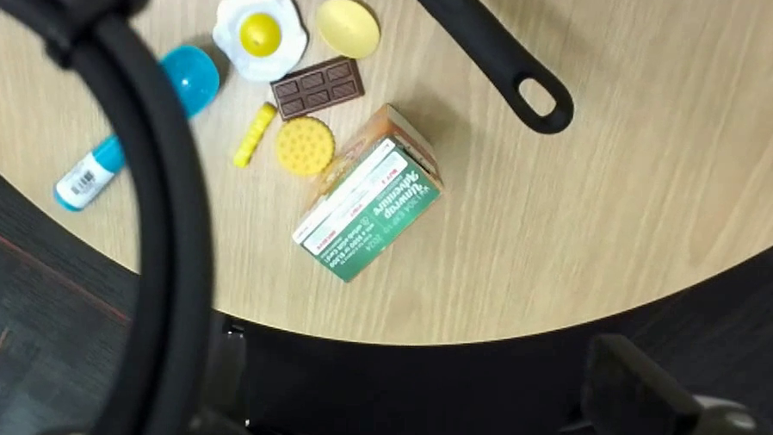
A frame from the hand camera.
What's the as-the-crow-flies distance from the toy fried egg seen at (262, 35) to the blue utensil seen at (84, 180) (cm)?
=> ~18.1 cm
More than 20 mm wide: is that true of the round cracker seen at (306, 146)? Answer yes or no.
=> Yes
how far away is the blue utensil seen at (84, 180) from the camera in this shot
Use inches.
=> ~20.0 in
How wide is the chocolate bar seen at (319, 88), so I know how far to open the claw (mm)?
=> ~33 mm
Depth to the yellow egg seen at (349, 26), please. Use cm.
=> ~46.1 cm
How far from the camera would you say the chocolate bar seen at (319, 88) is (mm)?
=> ~479 mm
